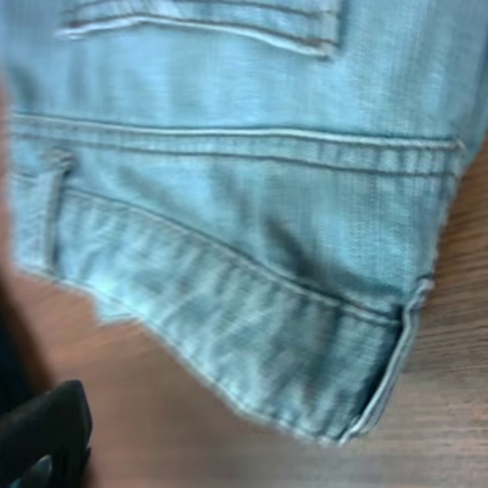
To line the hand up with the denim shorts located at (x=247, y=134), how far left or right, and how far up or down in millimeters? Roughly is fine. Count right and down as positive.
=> [-20, -45]
